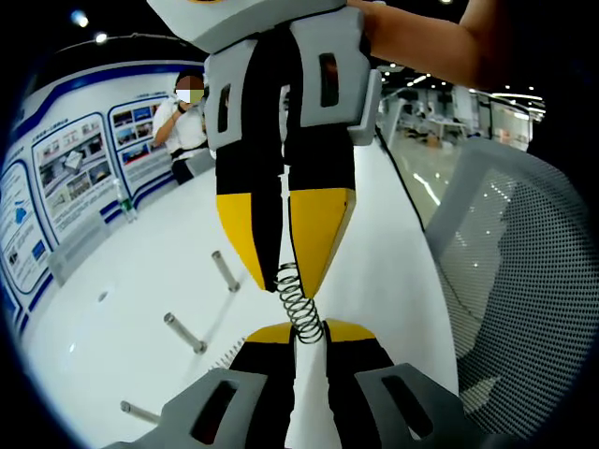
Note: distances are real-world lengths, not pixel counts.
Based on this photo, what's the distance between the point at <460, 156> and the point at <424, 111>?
601.1 centimetres
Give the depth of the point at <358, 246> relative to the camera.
26.8 centimetres
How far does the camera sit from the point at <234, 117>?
7.2 centimetres
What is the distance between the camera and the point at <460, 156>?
19.7 centimetres
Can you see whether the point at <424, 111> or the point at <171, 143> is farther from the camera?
the point at <424, 111>
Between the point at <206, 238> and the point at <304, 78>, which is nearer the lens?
the point at <304, 78>
